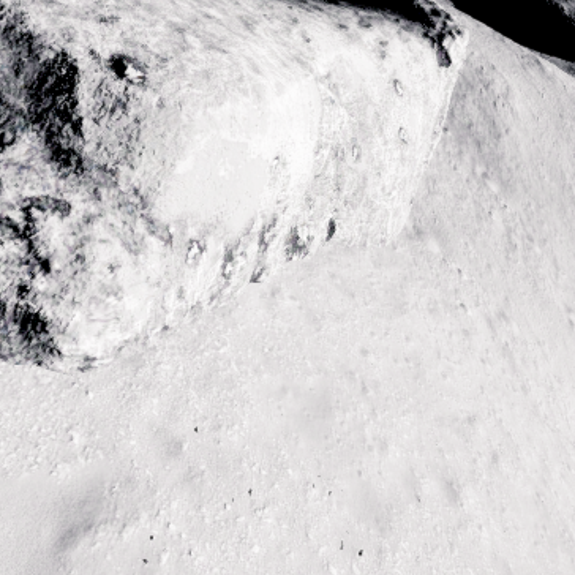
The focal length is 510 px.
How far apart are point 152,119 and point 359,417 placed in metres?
6.04

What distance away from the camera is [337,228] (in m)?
13.9

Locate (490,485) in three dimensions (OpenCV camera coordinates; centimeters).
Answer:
(426, 410, 1048)

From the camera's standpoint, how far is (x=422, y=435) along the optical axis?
33.7 ft

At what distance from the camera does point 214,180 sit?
749cm

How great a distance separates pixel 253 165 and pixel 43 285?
3385mm

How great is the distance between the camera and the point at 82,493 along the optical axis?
569cm

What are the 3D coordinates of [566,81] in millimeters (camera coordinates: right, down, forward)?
(32578, -24110, 52693)

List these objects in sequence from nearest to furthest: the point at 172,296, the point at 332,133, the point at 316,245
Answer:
the point at 172,296 < the point at 332,133 < the point at 316,245

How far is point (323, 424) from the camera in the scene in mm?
8575

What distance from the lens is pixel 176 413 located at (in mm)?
7039

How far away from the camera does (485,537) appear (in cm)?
909

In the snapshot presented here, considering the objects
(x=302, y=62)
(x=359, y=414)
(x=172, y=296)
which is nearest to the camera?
(x=172, y=296)

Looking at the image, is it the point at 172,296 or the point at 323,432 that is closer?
the point at 172,296

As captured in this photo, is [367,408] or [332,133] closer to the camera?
[367,408]

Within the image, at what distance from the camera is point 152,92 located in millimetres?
6699

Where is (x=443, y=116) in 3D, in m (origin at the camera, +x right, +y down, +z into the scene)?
(6.32, -6.98, 19.22)

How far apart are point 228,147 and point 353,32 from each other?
9345 mm

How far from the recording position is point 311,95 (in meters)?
10.2

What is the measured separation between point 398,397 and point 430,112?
11540 mm

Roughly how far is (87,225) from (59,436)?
2.35 m

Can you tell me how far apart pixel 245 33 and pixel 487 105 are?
107 ft

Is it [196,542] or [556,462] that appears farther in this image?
[556,462]
